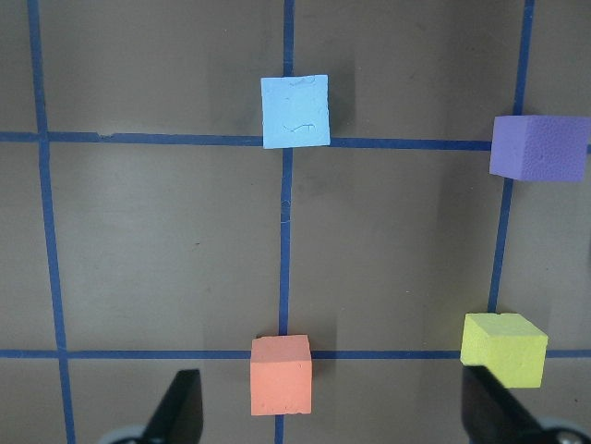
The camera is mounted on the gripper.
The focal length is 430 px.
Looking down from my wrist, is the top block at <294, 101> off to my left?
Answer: Yes.
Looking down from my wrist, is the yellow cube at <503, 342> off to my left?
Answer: No.
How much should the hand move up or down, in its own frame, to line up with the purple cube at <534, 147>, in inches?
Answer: 3.9 up
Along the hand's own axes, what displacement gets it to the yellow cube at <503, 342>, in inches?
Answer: 7.7 right, 3.7 down, 10.4 forward
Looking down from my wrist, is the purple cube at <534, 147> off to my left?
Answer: No.
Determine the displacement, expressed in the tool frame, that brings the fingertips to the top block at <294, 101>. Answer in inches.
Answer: 0.6 left, 5.4 up, 9.1 forward
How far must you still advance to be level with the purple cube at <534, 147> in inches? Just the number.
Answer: 9.5
